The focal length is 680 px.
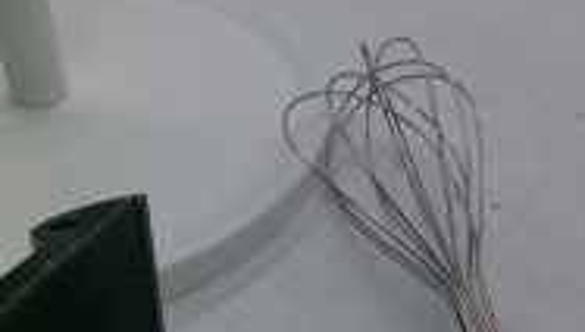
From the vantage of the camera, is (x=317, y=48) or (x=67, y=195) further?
(x=317, y=48)

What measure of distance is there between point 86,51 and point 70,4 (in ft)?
0.15

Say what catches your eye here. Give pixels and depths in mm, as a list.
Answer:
- whisk (408, 173): 250 mm

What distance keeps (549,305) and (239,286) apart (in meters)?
0.09

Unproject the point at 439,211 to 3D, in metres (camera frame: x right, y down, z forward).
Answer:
(0.052, 0.016, 0.233)

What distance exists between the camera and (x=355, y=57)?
320 millimetres

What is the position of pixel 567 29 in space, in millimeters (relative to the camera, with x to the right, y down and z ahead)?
(151, -75, 356)

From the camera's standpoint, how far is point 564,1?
38.7cm

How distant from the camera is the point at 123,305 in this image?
0.09m

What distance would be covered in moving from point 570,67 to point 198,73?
178 millimetres

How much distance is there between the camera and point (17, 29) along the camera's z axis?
0.793 feet

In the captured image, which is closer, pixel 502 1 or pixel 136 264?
pixel 136 264

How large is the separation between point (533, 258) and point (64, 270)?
0.17 meters

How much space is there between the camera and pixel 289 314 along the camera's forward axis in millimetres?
196

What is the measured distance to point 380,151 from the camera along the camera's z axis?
0.26 m

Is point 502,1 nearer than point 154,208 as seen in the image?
No

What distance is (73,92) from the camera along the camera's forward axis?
269 millimetres

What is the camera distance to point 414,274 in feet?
0.69
